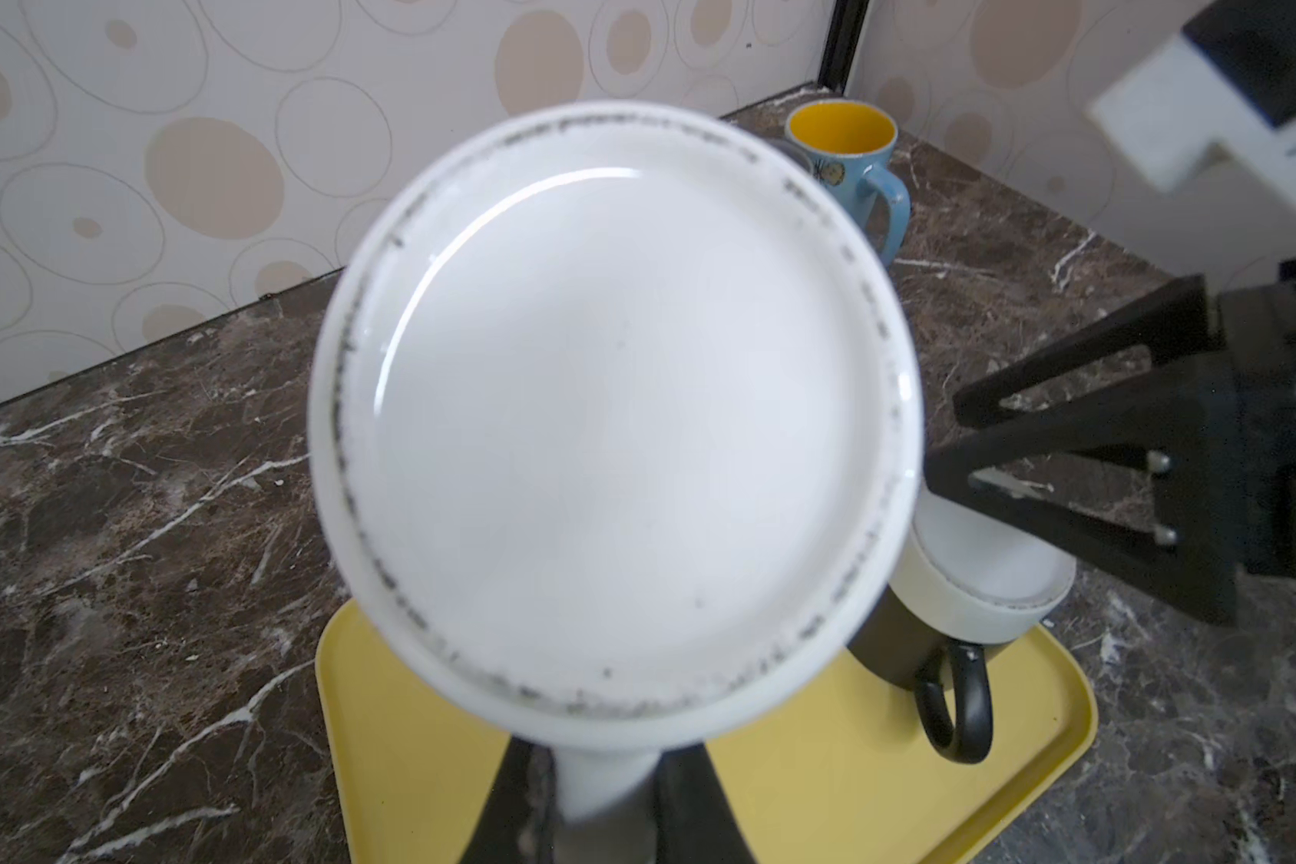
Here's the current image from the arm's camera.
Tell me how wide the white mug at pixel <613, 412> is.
7.2 cm
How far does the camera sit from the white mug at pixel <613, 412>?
6.5 cm
